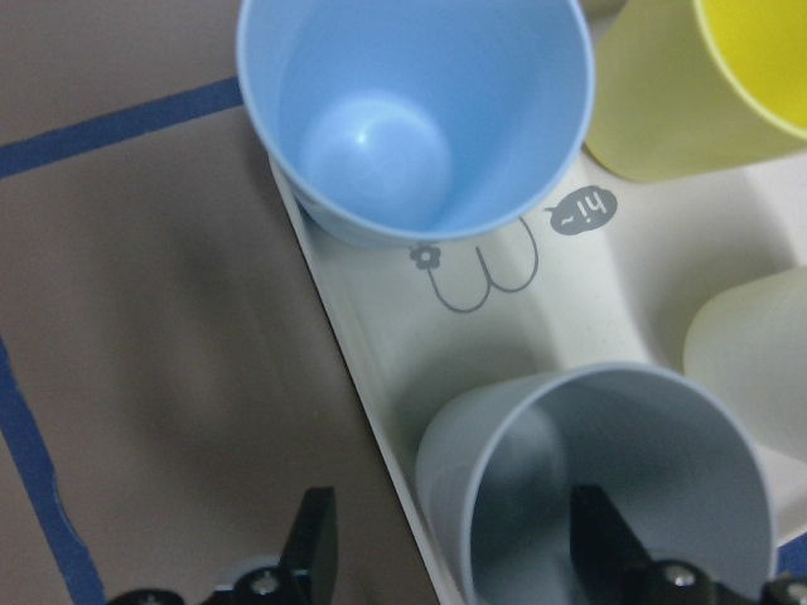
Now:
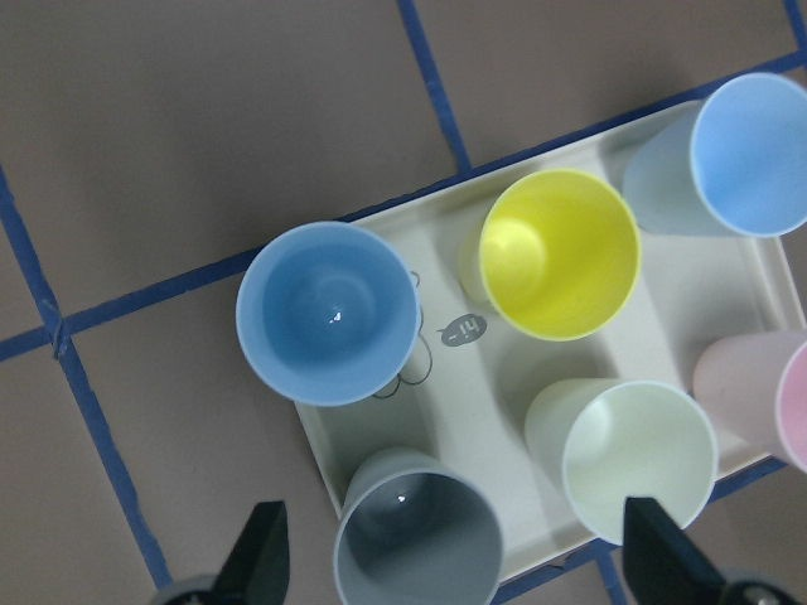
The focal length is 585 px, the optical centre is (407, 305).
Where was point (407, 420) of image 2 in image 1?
[504, 349]
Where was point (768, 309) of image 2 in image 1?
out of view
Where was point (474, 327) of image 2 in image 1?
[599, 206]
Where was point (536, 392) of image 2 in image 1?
[694, 307]
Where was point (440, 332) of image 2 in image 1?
[549, 211]
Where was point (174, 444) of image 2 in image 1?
[122, 386]
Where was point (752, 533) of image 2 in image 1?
out of view
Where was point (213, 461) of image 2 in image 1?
[189, 416]
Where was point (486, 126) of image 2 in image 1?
out of view
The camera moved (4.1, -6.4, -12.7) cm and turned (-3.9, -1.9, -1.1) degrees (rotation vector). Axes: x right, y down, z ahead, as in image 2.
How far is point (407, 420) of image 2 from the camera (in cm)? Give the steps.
Same point in image 1: (504, 349)
Lens distortion: small
With the camera's turn undone = (504, 349) rotated by (3.9, 1.9, 1.1) degrees = (523, 311)
Shift in x = 523 − 407 = 116 px
Pixels from centre = 523 − 407 = 116 px
Depth = (focal length × move right − pixels from centre × move ahead) ÷ shift = (585 × 4.1 − 116 × (-12.7)) ÷ 116 = (2398.5 − (-1473.2)) ÷ 116 = 3871.7 ÷ 116 = 33.4 cm
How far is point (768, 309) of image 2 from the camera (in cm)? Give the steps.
Same point in image 1: out of view, so can't triangulate
Depth ≈ 36.4 cm
